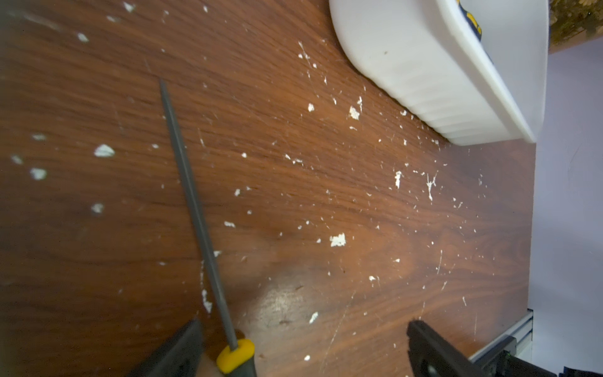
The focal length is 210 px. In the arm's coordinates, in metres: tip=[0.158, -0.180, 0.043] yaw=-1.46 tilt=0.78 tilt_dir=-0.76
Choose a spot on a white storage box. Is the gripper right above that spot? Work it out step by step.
White storage box: pixel (411, 43)
Spot straight below the gripper: (273, 302)
Gap right in the image ≈ 0.059 m
Gap up in the image ≈ 0.131 m
Image right, in the arm's axes = (cos(yaw), sin(yaw)) = (cos(-1.46), sin(-1.46)) = (0.111, -0.994)
Image up, in the arm's axes = (-sin(yaw), cos(yaw)) = (0.994, 0.111)
Move = gap right × image right + gap up × image up = 0.059 × (0.111, -0.994) + 0.131 × (0.994, 0.111) = (0.137, -0.044) m
New position = tip + move = (0.158, -0.180) + (0.137, -0.044) = (0.295, -0.224) m
Distance to move = √(0.137² + (-0.044)²) = 0.144 m
Lined up (within 0.02 m)? 0.144 ≥ 0.02, so no
